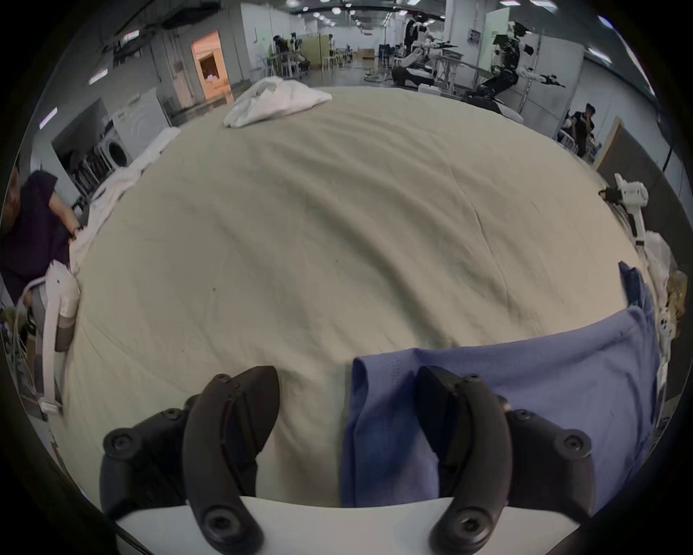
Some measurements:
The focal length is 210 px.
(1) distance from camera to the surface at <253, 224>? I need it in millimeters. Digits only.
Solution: 152
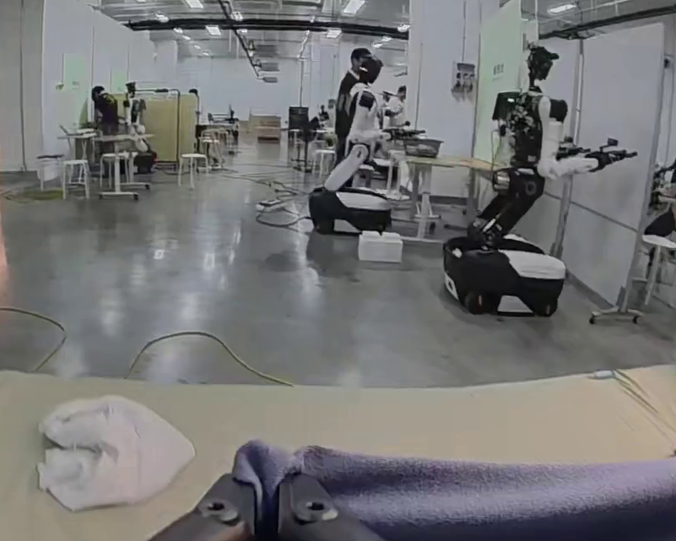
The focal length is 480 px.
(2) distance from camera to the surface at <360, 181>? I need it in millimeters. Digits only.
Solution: 4330
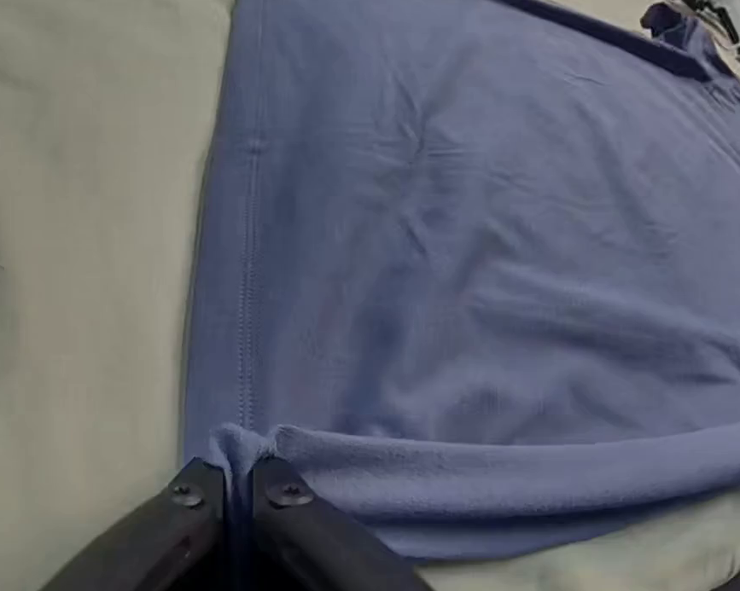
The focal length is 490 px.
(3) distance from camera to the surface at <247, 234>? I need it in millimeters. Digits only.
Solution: 180
